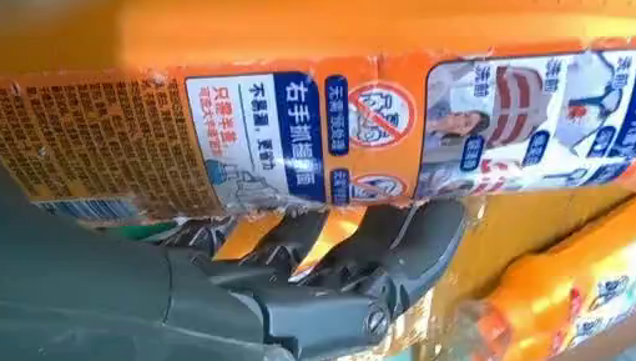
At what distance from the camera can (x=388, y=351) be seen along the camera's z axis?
1.810ft

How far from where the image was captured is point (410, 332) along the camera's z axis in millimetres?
549

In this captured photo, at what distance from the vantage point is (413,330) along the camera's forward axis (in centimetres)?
54.8

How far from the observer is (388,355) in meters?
0.561

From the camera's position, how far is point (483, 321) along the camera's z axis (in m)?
0.521

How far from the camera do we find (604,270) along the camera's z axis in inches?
20.30

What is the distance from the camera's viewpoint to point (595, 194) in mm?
536
